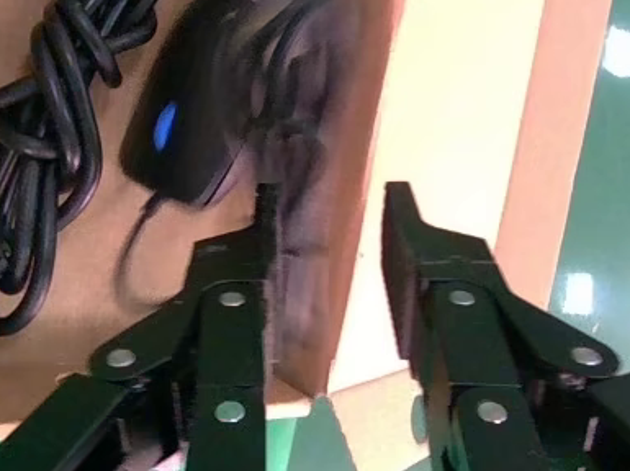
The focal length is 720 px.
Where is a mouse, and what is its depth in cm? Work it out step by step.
Pixel: (244, 77)
Edge pixels: (155, 60), (330, 106)
Span in pixels = √((330 - 155)² + (106 - 60)²) = 181 px
Real span ≈ 6.8 cm
Depth = focal length · real span / span in pixels = 720 · 6.8 / 181 = 27.0 cm
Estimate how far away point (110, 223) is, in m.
0.27
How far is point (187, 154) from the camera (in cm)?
25.8
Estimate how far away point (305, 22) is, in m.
0.26
